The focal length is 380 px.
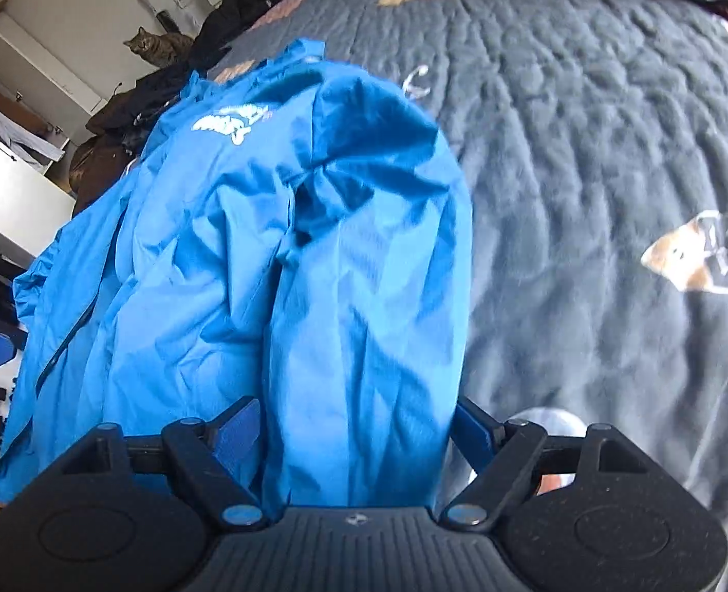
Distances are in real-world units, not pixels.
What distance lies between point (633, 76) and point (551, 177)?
147 mm

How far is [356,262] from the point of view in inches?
6.10

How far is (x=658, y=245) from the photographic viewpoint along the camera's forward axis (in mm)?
164

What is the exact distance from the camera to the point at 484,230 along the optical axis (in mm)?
232

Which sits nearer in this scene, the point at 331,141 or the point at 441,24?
the point at 331,141

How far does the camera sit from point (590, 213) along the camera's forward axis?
19.6 centimetres

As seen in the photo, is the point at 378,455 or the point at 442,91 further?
the point at 442,91

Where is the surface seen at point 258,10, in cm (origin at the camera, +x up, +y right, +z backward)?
(100.9, -36.1, -102.2)

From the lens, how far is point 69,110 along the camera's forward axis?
4.861ft

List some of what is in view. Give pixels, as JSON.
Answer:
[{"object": "blue jacket", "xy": [266, 254]}]

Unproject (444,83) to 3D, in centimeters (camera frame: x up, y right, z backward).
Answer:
(21.2, 8.1, -33.2)

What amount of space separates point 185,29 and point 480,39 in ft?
6.45

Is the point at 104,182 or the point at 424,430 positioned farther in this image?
the point at 104,182

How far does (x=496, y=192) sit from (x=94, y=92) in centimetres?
274.4

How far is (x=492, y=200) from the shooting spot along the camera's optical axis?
240 millimetres

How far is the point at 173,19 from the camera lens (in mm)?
1435

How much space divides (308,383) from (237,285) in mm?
80

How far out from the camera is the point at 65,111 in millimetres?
1481
